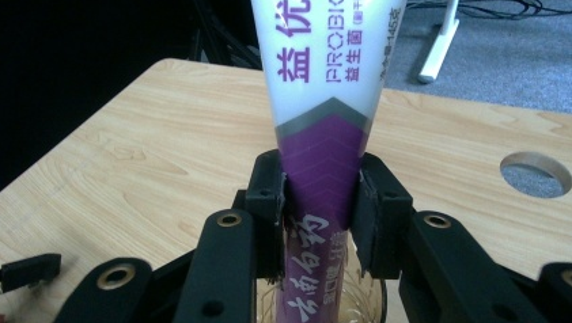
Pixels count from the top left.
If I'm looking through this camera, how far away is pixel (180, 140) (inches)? It's about 14.8 in away.
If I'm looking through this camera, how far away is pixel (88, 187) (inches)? It's about 13.9 in away.
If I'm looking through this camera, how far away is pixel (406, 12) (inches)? It's about 65.8 in away.
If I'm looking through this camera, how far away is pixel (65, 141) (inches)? It's about 16.6 in away.
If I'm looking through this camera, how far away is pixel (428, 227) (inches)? It's about 2.7 in away.
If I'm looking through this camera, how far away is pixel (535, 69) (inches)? It's about 46.5 in away.
